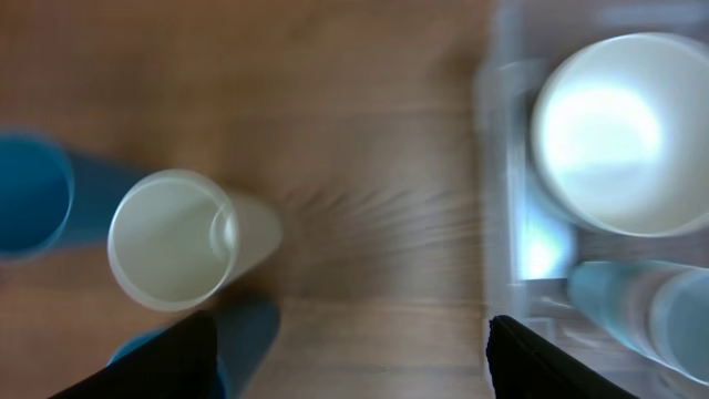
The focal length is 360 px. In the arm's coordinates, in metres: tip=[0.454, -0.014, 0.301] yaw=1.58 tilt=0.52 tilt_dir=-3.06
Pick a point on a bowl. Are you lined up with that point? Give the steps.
Bowl: pixel (622, 114)
Spot straight below the gripper: (366, 248)
Error right in the picture ≈ 0.243 m
Error up in the picture ≈ 0.133 m
Picture right, in the arm's axes = (cos(yaw), sin(yaw)) = (cos(1.58), sin(1.58)) = (-0.009, 1.000)
Picture up, in the arm's axes = (-sin(yaw), cos(yaw)) = (-1.000, -0.009)
Move = error right × picture right + error up × picture up = 0.243 × (-0.009, 1.000) + 0.133 × (-1.000, -0.009) = (-0.135, 0.242) m
Target = tip + move = (0.454, -0.014) + (-0.135, 0.242) = (0.319, 0.228) m
Length of the move = √((-0.135)² + 0.242²) = 0.277 m
Lined up (within 0.02 m)? 0.277 ≥ 0.02, so no
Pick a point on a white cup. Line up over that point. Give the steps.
White cup: pixel (193, 233)
Spot straight below the gripper: (366, 248)
Error right in the picture ≈ -0.173 m
Error up in the picture ≈ 0.017 m
Picture right, in the arm's axes = (cos(yaw), sin(yaw)) = (cos(1.58), sin(1.58)) = (-0.009, 1.000)
Picture up, in the arm's axes = (-sin(yaw), cos(yaw)) = (-1.000, -0.009)
Move = error right × picture right + error up × picture up = -0.173 × (-0.009, 1.000) + 0.017 × (-1.000, -0.009) = (-0.015, -0.173) m
Target = tip + move = (0.454, -0.014) + (-0.015, -0.173) = (0.439, -0.187) m
Length of the move = √((-0.015)² + (-0.173)²) = 0.174 m
Already lined up (within 0.02 m)? 0.174 ≥ 0.02, so no
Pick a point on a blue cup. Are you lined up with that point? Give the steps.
Blue cup: pixel (42, 170)
Spot straight below the gripper: (366, 248)
Error right in the picture ≈ -0.277 m
Error up in the picture ≈ 0.071 m
Picture right, in the arm's axes = (cos(yaw), sin(yaw)) = (cos(1.58), sin(1.58)) = (-0.009, 1.000)
Picture up, in the arm's axes = (-sin(yaw), cos(yaw)) = (-1.000, -0.009)
Move = error right × picture right + error up × picture up = -0.277 × (-0.009, 1.000) + 0.071 × (-1.000, -0.009) = (-0.069, -0.278) m
Target = tip + move = (0.454, -0.014) + (-0.069, -0.278) = (0.385, -0.292) m
Length of the move = √((-0.069)² + (-0.278)²) = 0.286 m
Lined up (within 0.02 m)? 0.286 ≥ 0.02, so no
